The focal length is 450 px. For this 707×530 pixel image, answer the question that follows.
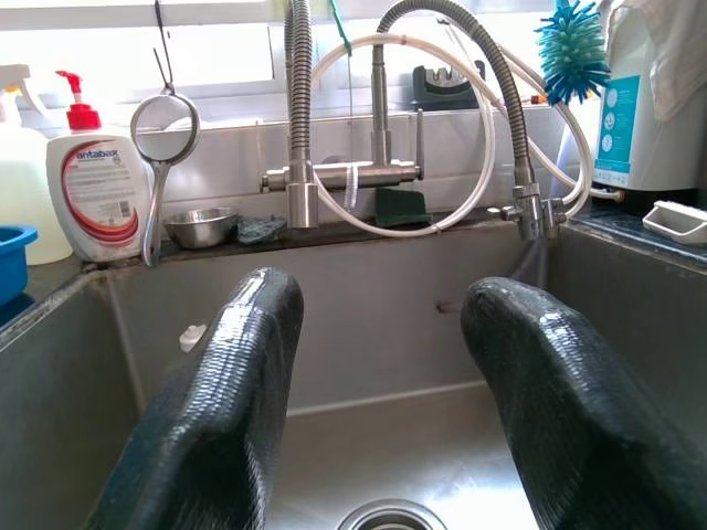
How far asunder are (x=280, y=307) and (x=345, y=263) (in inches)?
17.19

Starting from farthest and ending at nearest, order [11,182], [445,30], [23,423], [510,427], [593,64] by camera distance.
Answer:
[445,30]
[11,182]
[593,64]
[23,423]
[510,427]

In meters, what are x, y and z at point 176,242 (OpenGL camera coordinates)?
(-0.202, 0.020, -0.492)

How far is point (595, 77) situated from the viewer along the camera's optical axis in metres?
0.402

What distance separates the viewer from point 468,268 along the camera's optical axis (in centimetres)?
54.7

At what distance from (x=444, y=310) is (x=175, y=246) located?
0.329 m

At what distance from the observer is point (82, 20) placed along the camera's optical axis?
47.3cm

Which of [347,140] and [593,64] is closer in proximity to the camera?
[593,64]

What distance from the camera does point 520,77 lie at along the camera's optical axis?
0.424 meters

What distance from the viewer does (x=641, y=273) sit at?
0.408 metres

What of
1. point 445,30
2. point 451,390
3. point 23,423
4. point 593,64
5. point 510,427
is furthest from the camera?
point 451,390

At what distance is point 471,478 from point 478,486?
0.012 metres

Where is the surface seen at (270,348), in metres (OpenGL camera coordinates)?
(-0.014, -0.014, -0.069)

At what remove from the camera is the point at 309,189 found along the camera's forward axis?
0.320 meters

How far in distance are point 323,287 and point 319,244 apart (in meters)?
0.053

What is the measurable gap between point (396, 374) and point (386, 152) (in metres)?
0.281

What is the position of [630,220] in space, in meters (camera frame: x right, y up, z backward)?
(0.294, 0.043, -0.474)

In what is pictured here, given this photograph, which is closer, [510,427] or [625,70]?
[510,427]

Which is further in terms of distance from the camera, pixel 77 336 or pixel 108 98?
pixel 108 98

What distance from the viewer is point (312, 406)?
1.859 ft

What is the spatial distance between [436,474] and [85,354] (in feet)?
1.218

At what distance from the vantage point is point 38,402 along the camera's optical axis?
0.334 m

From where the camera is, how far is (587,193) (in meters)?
0.439
